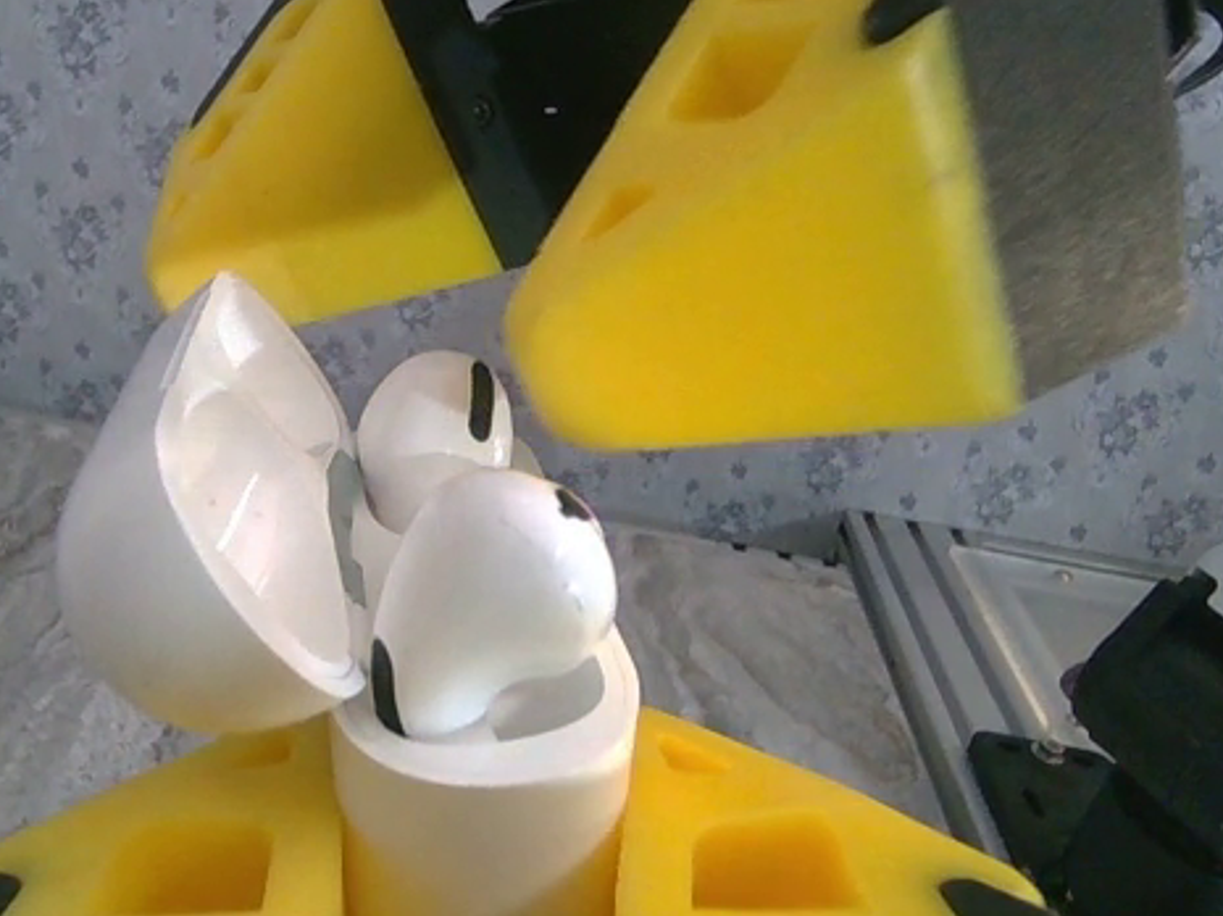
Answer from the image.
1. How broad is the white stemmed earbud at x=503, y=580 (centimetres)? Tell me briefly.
I'd say 1.8 cm.
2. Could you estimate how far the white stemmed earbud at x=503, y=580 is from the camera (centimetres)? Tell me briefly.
Close to 7.0 cm.
